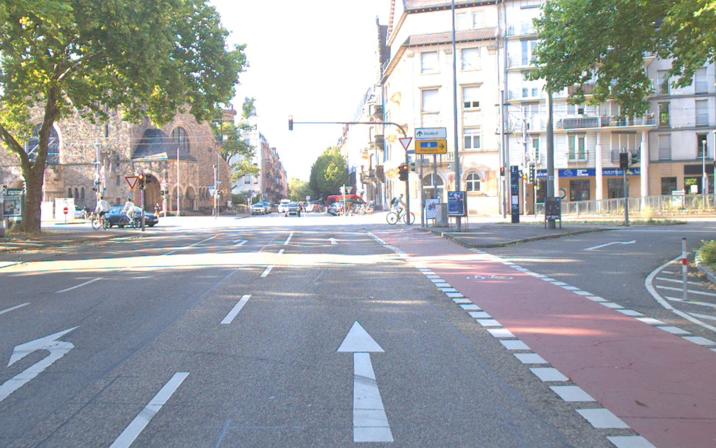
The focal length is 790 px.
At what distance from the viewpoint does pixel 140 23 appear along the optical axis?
31.1 meters

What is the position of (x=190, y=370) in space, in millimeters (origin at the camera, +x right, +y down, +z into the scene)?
(-1478, 1226, 7036)

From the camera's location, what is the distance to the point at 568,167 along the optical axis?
7414 cm

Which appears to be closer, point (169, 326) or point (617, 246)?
point (169, 326)

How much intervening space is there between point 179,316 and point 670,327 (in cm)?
604

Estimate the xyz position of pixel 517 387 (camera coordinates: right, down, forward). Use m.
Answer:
(1.30, 1.27, 6.51)

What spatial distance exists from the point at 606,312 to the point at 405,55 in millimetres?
66408

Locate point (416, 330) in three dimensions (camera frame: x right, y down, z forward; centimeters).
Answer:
(67, 117, 919)

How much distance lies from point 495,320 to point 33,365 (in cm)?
539

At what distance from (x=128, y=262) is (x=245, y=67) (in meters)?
24.2

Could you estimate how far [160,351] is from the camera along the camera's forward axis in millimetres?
8037

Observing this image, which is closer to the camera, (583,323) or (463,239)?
(583,323)

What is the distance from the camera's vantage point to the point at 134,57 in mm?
33325

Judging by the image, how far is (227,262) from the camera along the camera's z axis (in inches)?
761

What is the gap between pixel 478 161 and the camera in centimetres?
7297

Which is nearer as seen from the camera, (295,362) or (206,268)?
(295,362)

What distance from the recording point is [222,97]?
146 feet

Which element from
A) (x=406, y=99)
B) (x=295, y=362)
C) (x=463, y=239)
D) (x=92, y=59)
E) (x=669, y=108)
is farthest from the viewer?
(x=406, y=99)

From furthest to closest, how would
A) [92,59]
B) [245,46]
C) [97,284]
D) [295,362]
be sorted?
[245,46]
[92,59]
[97,284]
[295,362]

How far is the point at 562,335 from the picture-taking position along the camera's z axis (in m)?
8.91

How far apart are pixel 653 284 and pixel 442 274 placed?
390 cm

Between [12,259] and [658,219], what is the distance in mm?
28517

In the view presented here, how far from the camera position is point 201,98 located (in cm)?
4239
